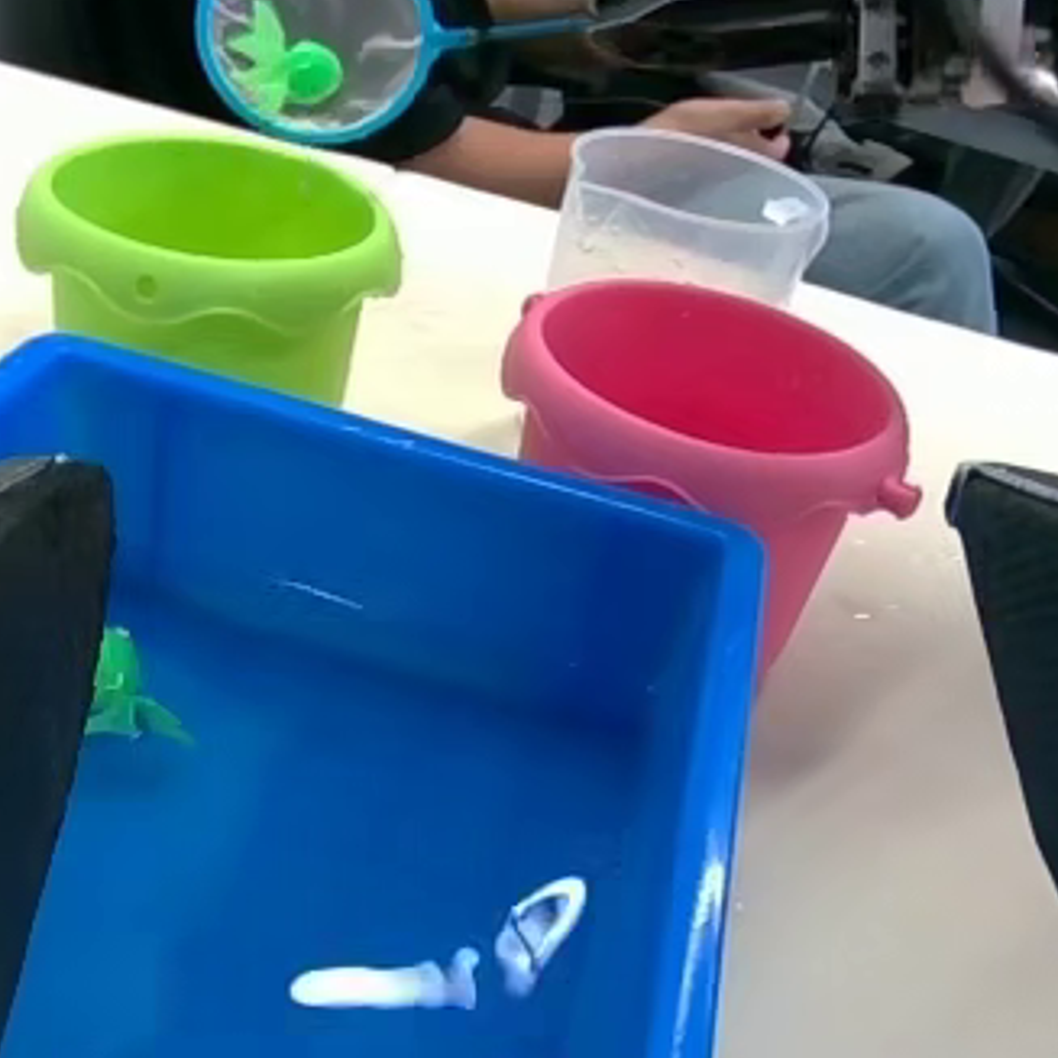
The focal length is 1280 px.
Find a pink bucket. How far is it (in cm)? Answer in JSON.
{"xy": [706, 399], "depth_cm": 39.0}
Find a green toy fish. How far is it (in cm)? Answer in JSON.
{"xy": [124, 713], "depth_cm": 31.0}
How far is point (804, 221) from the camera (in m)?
0.380
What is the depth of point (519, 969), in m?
0.267
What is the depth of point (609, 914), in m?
0.276
